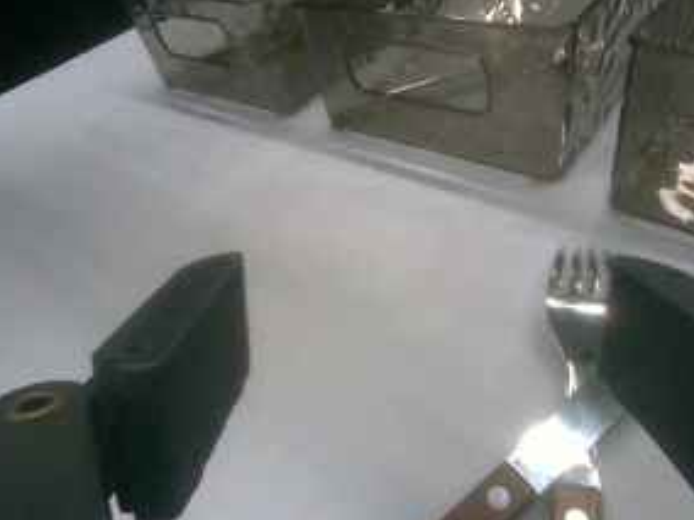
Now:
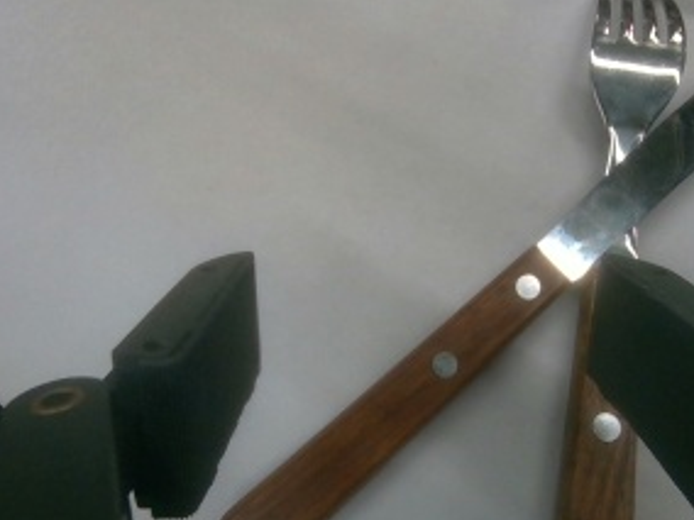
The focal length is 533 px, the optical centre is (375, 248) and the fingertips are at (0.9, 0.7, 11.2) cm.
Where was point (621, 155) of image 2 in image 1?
[578, 384]
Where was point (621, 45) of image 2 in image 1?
[572, 294]
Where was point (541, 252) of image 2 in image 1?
[511, 466]
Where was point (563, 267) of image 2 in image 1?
[530, 479]
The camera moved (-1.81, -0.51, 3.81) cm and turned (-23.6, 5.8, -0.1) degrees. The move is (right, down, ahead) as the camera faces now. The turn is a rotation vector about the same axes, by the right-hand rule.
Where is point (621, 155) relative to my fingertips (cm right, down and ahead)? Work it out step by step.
Same point in image 1: (578, 384)
Lens distortion: small
Without the rotation = (578, 384) rotated by (23.6, -5.8, 0.1) degrees = (515, 160)
Disparity in x = 515 − 621 = -106 px
Pixels from centre = 515 − 375 = 140 px
Depth = (focal length × move right − pixels from centre × move ahead) / disparity = (533 × (-1.81) − 140 × 3.81) / (-106) = (-964.73 − 533.4) / (-106) = -1498.13 / (-106) = 14.1 cm
Right of the camera = (x − centre x) × depth / focal length = (621 − 375) × 14.1 / 533 = 6.5 cm
Down from the camera = (y − centre y) × depth / focal length = (155 − 248) × 14.1 / 533 = -2.5 cm
From the fingertips = (right, down, depth) − fingertips = (6.5, -2.5, 14.1) − (0.9, 0.7, 11.2) = (5.6, -3.2, 2.9) cm
If I closed now, would that point be between the fingertips? no
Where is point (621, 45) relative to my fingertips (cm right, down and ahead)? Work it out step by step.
Same point in image 1: (572, 294)
Lens distortion: small
Without the rotation = (572, 294) rotated by (23.6, -5.8, 0.1) degrees = (520, 70)
Disparity in x = 520 − 621 = -101 px
Pixels from centre = 520 − 375 = 145 px
Depth = (focal length × move right − pixels from centre × move ahead) / disparity = (533 × (-1.81) − 145 × 3.81) / (-101) = (-964.73 − 552.45) / (-101) = -1517.18 / (-101) = 15.0 cm
Right of the camera = (x − centre x) × depth / focal length = (621 − 375) × 15.0 / 533 = 6.9 cm
Down from the camera = (y − centre y) × depth / focal length = (45 − 248) × 15.0 / 533 = -5.7 cm
From the fingertips = (right, down, depth) − fingertips = (6.9, -5.7, 15.0) − (0.9, 0.7, 11.2) = (6.0, -6.4, 3.8) cm
If I closed now, would that point be between the fingertips? no
